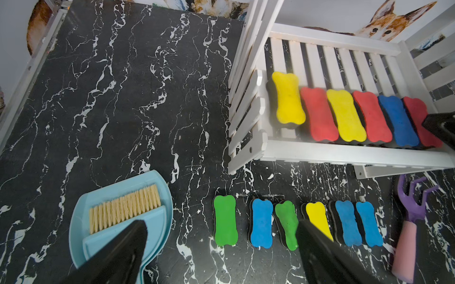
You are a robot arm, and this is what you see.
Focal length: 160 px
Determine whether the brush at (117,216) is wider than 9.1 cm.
No.
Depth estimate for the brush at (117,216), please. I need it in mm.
252 mm.
